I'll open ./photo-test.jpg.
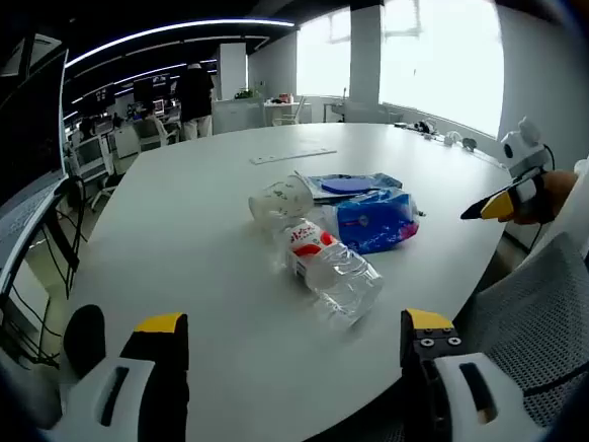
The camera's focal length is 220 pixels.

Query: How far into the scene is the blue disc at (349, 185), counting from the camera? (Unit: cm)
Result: 44.3 cm
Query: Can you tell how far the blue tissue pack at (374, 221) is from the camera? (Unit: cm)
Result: 30.4 cm
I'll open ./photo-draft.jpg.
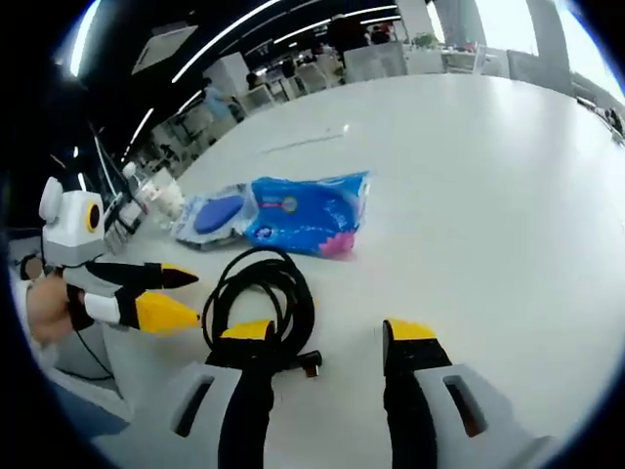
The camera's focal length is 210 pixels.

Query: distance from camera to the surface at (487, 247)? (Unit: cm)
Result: 12.4 cm
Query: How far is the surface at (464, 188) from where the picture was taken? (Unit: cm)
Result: 17.1 cm
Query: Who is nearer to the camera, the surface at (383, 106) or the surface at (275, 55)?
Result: the surface at (383, 106)
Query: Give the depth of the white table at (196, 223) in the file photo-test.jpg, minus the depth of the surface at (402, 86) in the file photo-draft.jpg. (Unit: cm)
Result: -15.8 cm
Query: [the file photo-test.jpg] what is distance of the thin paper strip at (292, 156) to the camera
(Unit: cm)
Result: 64.8 cm
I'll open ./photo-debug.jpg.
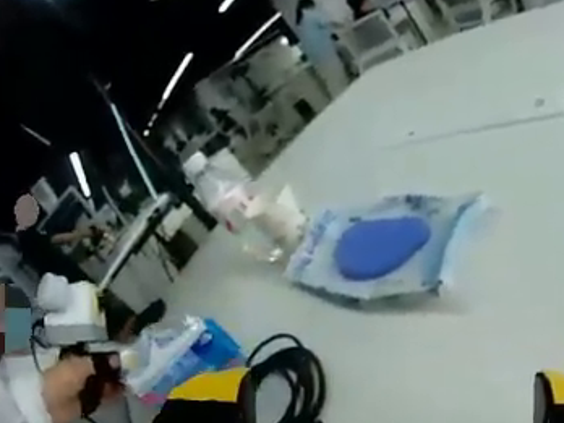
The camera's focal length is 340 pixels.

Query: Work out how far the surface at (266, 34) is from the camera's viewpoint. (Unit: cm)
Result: 490.0 cm
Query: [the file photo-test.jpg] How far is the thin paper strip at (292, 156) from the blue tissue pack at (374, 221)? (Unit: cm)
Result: 41.8 cm
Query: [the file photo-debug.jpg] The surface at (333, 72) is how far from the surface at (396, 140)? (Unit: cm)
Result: 341.7 cm
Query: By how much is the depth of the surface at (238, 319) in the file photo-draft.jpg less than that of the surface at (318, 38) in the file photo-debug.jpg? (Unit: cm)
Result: 329.2 cm
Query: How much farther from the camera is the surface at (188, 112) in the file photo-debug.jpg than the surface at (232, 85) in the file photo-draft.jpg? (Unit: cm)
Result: 157.3 cm
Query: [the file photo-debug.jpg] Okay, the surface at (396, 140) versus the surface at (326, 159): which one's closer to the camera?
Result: the surface at (396, 140)
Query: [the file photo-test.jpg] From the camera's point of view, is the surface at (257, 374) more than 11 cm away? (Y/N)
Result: Y
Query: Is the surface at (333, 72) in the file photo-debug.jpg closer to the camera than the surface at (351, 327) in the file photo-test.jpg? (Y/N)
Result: N
